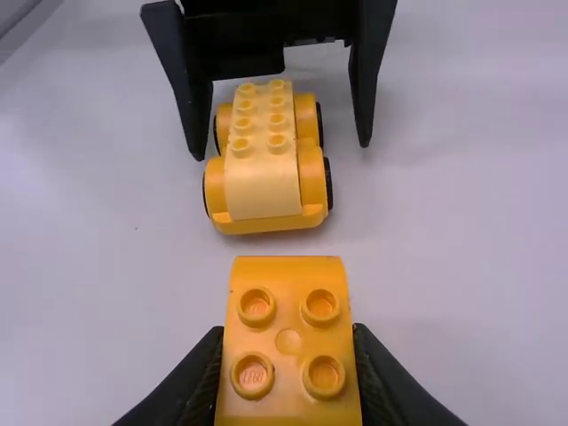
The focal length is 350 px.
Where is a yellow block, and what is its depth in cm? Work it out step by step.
Location: (288, 373)
Endpoints: (224, 341), (352, 341)
Size in the image = 352 - 224 = 128 px
Physical size ~ 3.1 cm
Depth = focal length * physical size / size in the image = 350 * 3.1 / 128 = 8.5 cm
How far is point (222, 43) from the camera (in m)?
0.210
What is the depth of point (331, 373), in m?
0.079
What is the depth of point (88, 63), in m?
0.334
